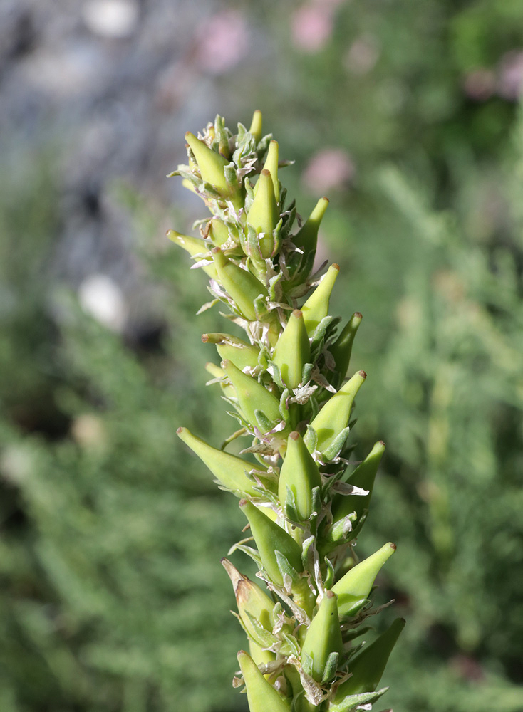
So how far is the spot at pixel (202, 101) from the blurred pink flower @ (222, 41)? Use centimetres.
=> Between the spot at pixel (202, 101) and the blurred pink flower @ (222, 41), the distance is 1.9 cm.
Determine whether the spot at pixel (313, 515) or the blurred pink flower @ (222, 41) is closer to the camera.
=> The nearer to the camera, of the spot at pixel (313, 515) and the blurred pink flower @ (222, 41), is the spot at pixel (313, 515).
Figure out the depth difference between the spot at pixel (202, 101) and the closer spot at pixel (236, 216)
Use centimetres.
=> From the camera, the spot at pixel (202, 101) is more distant than the spot at pixel (236, 216) by 16.5 cm.
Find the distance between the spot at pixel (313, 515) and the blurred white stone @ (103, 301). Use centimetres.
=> The spot at pixel (313, 515) and the blurred white stone @ (103, 301) sit about 16.1 cm from each other.
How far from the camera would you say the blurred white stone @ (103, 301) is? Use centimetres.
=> The depth of the blurred white stone @ (103, 301) is 26.3 cm.
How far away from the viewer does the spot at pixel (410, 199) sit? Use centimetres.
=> Relative to the camera, the spot at pixel (410, 199) sits at a depth of 14.4 cm.
